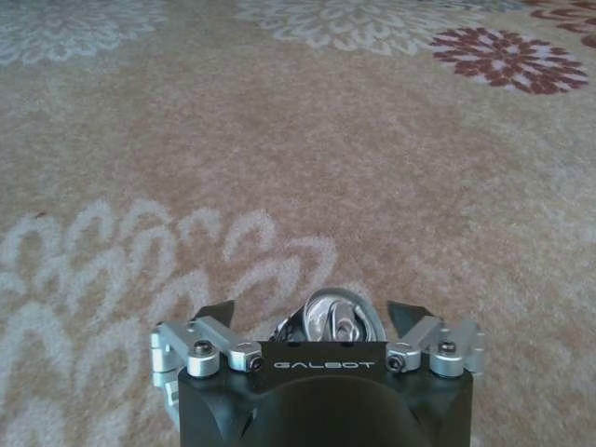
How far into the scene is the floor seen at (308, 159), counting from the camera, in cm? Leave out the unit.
34.7
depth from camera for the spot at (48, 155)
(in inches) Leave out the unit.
13.3
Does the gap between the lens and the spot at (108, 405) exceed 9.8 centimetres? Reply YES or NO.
YES
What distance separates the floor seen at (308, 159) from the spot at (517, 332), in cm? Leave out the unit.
21.8
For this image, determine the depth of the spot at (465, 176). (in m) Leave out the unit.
0.339
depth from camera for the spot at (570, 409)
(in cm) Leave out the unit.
20.7
